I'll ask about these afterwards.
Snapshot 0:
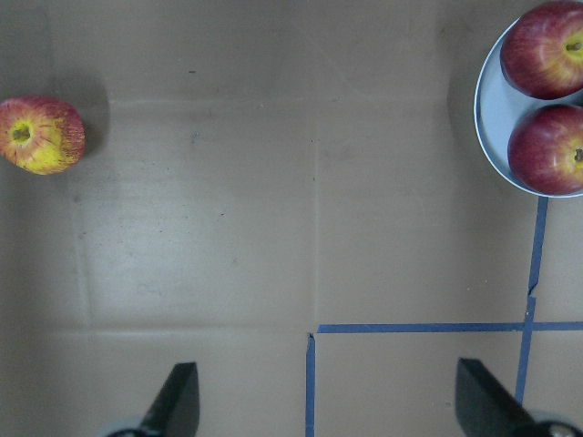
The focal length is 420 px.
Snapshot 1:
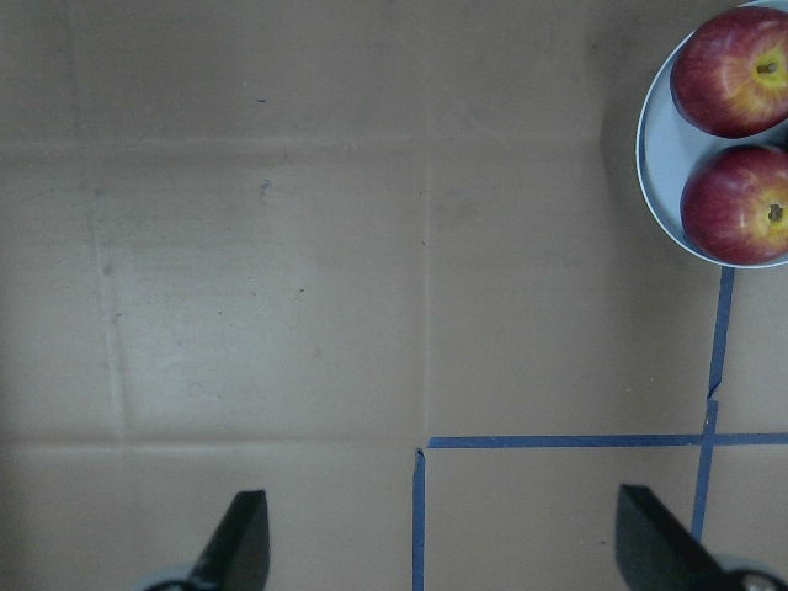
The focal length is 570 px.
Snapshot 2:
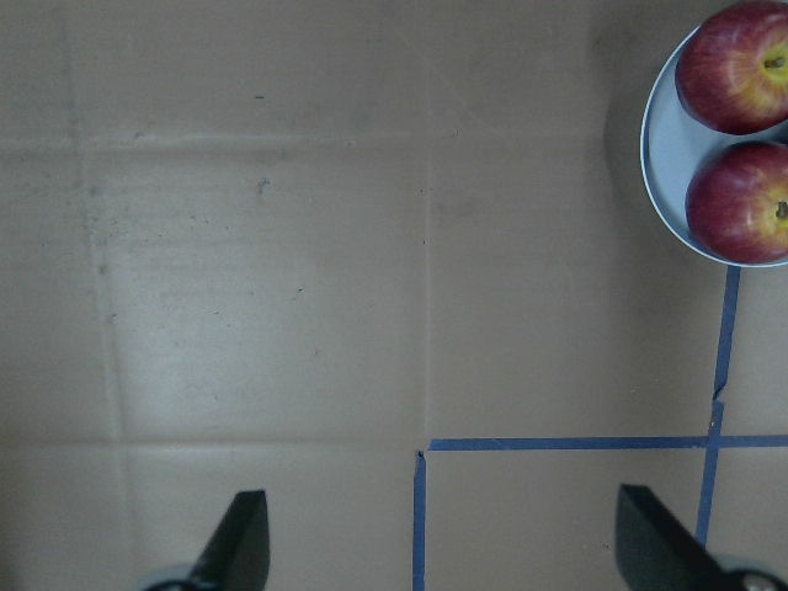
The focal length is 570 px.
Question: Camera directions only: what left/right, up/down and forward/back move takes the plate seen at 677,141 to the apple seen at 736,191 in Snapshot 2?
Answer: 1.4 centimeters right, then 4.3 centimeters down, then 4.6 centimeters back

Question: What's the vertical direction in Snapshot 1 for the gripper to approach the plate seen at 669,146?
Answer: Up

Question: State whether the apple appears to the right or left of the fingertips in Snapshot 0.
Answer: Left

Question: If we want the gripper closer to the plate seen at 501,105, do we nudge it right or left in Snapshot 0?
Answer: Right

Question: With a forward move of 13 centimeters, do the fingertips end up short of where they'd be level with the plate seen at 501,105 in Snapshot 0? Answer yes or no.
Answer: Yes

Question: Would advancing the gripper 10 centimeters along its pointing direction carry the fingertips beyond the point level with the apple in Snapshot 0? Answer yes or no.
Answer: No

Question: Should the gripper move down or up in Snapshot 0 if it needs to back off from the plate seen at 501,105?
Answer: Down

